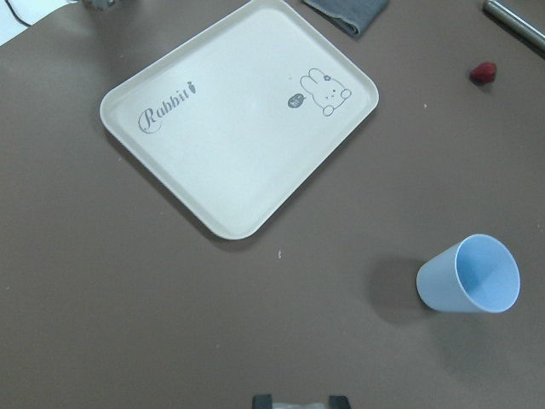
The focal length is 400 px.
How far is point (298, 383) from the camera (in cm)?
38.8
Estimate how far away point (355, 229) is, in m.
0.467
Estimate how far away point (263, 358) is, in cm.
38.9
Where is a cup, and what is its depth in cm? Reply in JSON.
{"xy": [473, 277], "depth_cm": 44.7}
